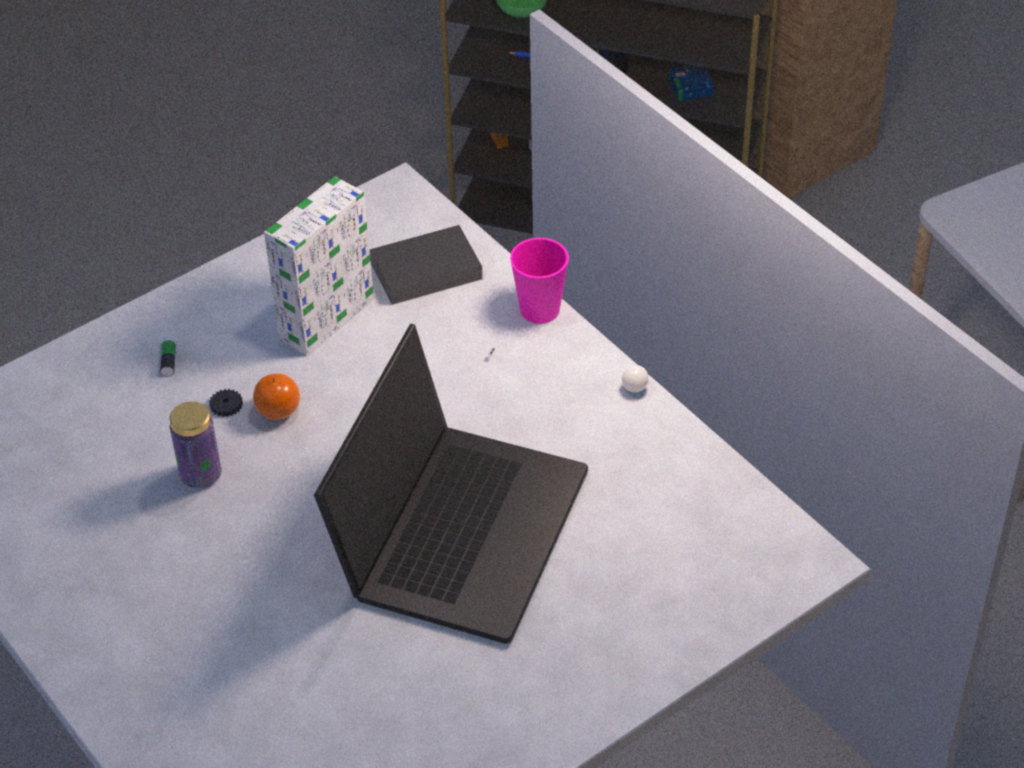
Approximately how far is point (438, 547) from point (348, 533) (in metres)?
0.156

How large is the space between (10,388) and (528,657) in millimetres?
912

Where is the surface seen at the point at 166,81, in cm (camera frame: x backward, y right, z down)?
(-502.8, -83.3, -73.0)

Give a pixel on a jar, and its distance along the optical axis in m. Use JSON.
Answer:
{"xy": [195, 444], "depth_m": 2.872}

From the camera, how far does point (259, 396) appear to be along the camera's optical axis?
2.994m

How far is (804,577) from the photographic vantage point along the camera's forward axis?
2815 millimetres

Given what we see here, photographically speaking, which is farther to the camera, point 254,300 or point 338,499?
point 254,300

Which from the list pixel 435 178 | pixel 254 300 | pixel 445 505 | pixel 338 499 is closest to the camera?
pixel 338 499

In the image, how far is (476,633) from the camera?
2752 mm

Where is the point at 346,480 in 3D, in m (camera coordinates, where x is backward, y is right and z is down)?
(-2.724, -0.216, 0.126)

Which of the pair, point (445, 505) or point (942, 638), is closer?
point (445, 505)

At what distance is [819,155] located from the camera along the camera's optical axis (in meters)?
4.664

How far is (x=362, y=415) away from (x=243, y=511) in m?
0.276

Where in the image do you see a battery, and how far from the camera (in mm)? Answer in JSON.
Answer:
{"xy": [168, 355], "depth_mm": 3096}

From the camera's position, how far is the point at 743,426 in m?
3.477

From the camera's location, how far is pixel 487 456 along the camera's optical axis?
295.8 cm

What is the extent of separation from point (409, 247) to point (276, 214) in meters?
1.512

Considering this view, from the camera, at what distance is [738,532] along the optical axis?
2.871 metres

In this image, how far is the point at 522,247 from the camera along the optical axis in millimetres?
3125
